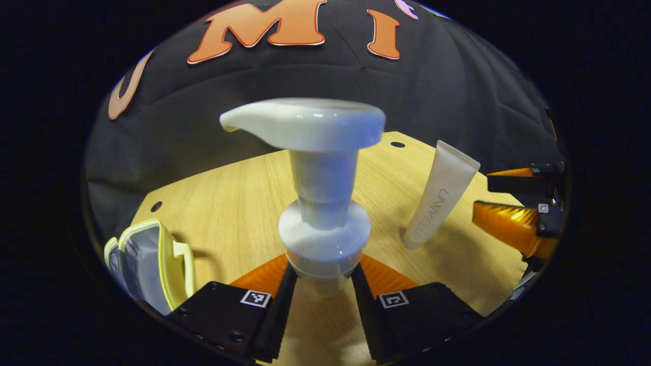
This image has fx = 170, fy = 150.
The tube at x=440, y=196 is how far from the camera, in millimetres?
144 mm

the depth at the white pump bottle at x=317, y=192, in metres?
0.063 m

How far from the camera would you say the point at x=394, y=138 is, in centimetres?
59.3 cm

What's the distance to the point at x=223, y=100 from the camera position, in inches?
12.6 in

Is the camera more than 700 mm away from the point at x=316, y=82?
No

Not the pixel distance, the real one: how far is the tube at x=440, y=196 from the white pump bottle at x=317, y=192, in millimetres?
151 mm

